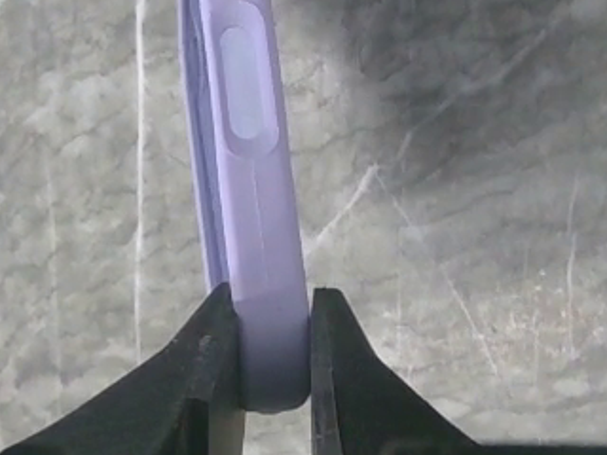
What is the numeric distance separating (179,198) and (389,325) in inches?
3.19

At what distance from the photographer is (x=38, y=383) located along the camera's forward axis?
0.333 m

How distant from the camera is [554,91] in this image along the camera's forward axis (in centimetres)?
20.6

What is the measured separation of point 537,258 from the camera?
8.69 inches

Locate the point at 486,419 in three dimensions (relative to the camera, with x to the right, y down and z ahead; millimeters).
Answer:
(54, 56, 242)

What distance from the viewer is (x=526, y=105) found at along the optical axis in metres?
0.211

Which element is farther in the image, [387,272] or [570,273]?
[387,272]

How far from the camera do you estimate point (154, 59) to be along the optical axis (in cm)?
26.1

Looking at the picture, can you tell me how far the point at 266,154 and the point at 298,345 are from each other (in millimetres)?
30

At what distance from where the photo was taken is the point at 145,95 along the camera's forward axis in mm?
267

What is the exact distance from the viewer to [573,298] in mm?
219

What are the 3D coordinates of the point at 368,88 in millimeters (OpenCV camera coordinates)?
(18, -39, 230)

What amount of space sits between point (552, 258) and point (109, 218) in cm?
15.3

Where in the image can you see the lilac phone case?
(238, 35)

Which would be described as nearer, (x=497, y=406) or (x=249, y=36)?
(x=249, y=36)

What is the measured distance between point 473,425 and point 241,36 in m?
0.155

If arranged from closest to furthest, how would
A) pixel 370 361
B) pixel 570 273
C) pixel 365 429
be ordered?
pixel 365 429
pixel 370 361
pixel 570 273

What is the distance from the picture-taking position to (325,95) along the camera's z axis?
0.237m
